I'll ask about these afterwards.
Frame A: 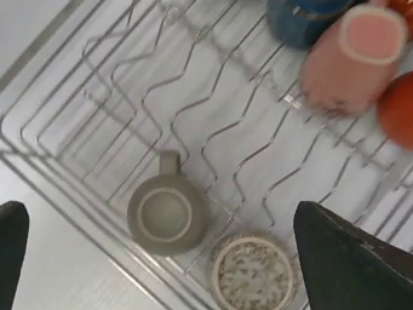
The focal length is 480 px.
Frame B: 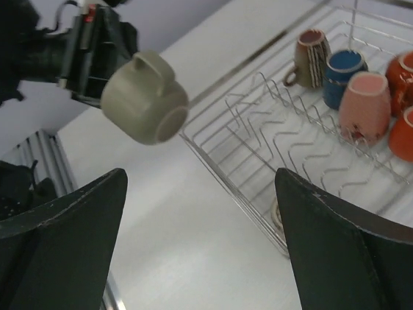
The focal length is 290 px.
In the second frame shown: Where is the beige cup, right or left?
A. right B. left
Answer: B. left
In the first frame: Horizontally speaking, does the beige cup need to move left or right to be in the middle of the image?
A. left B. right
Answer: A. left
